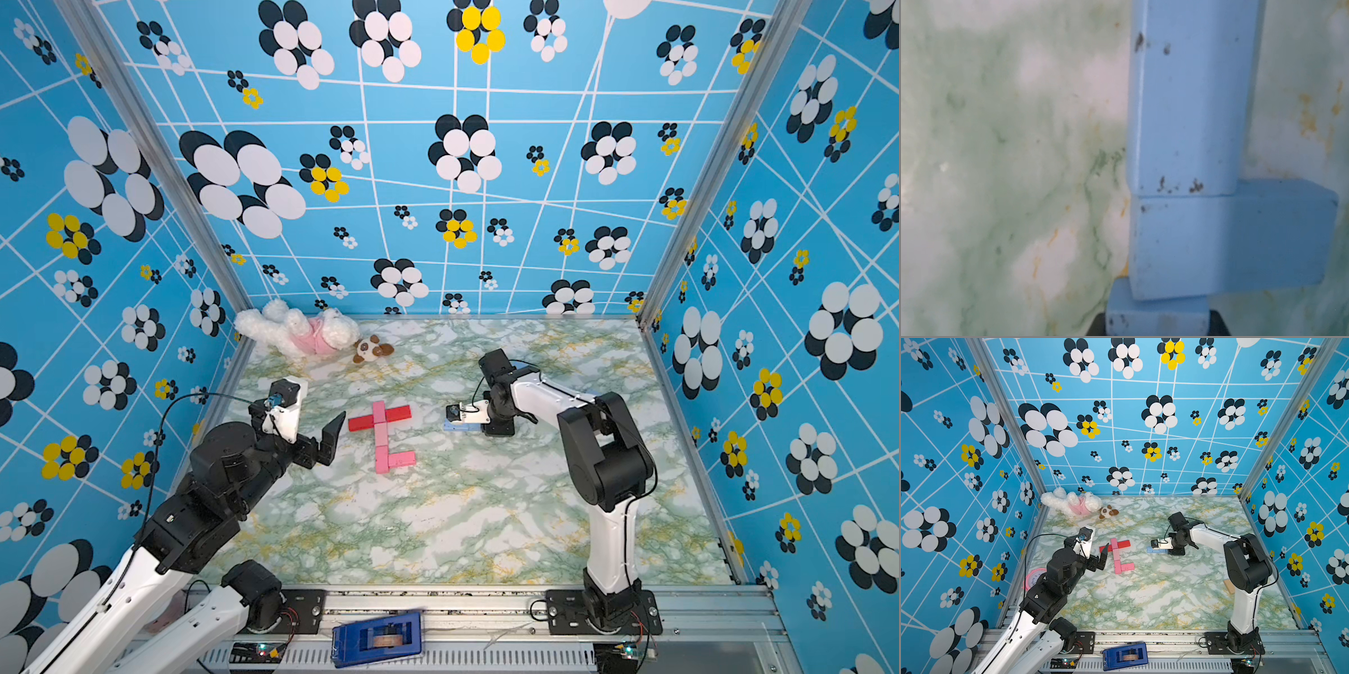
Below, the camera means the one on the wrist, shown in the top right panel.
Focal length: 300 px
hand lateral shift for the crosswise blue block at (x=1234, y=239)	right: 2.5 centimeters
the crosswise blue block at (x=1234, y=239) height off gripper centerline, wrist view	up: 3.0 centimeters
